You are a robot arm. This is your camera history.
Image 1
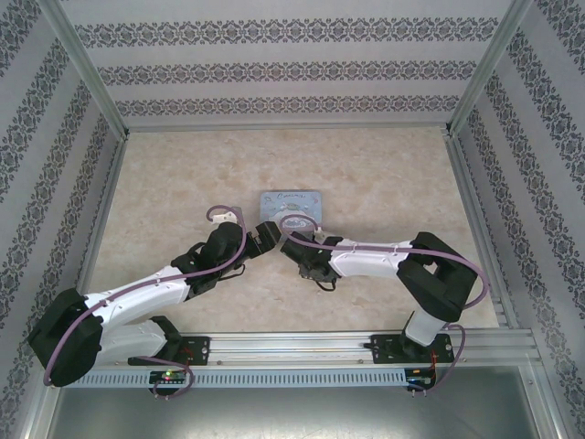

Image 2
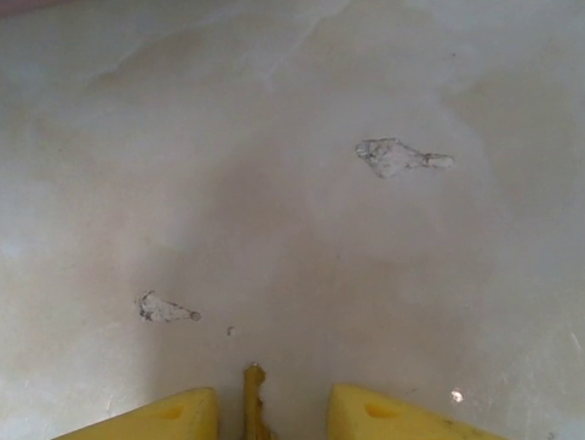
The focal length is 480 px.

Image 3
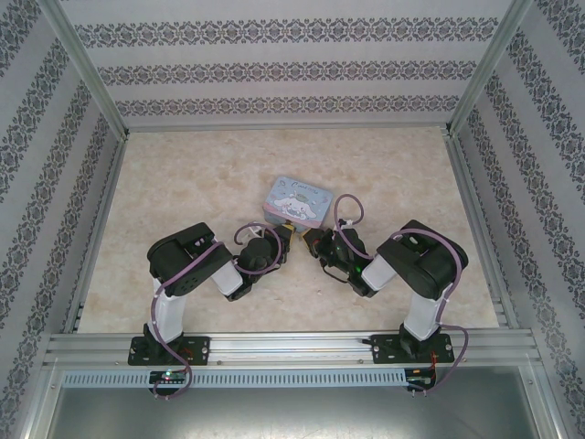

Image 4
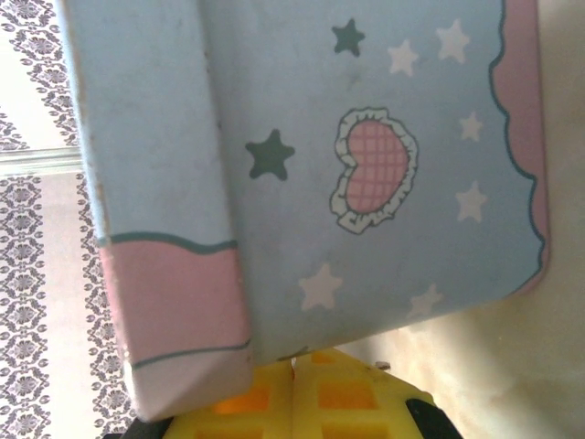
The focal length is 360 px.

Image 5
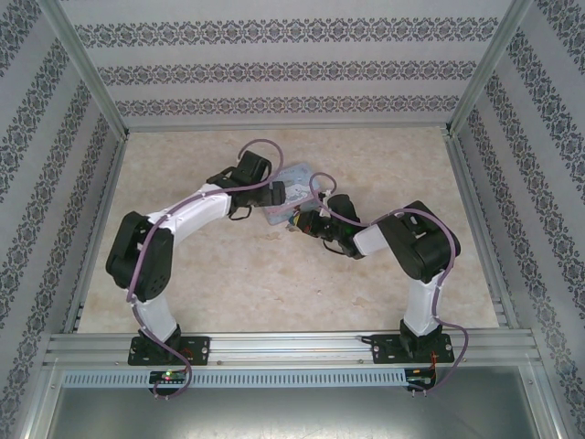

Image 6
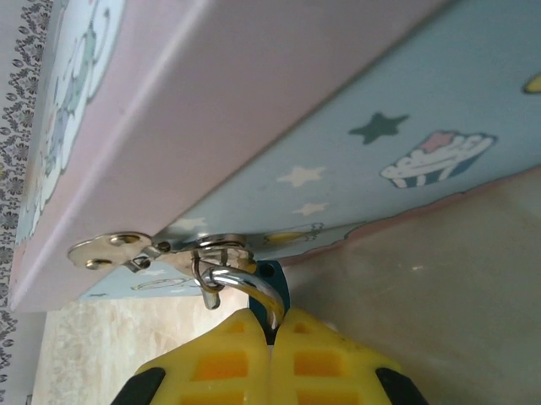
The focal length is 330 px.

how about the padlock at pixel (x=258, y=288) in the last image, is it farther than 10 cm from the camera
no

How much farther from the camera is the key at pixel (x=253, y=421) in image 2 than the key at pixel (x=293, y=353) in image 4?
3.1 cm

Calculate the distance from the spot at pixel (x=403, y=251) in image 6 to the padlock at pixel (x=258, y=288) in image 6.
about 3.9 cm

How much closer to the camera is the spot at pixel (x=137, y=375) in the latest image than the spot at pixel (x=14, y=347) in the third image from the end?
55.7 cm

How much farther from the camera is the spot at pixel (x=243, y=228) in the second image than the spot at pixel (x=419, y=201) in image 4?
2.7 cm

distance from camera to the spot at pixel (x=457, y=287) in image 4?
about 6.6 cm

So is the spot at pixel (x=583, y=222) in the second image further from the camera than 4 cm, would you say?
yes

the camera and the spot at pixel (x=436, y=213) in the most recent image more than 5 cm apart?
yes

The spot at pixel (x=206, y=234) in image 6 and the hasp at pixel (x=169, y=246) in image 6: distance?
about 1.0 cm

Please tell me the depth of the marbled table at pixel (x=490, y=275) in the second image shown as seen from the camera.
about 8.8 cm

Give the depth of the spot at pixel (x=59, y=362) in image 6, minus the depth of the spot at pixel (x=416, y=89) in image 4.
34.8 cm

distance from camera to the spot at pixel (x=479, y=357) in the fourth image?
about 8.8 cm

